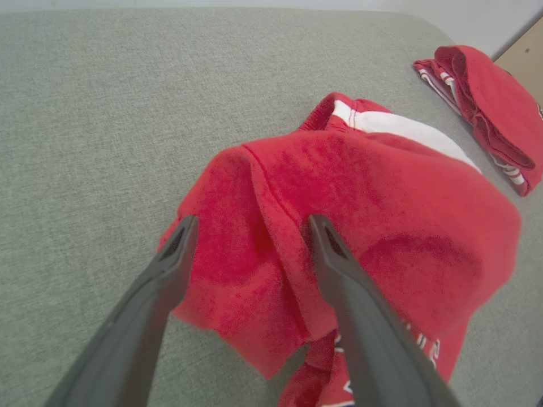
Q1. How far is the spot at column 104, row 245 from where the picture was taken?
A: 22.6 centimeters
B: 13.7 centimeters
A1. B

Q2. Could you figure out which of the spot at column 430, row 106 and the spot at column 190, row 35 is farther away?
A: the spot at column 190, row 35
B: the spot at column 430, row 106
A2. B

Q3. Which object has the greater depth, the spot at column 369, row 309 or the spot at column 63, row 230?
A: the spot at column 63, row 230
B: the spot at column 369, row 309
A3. A

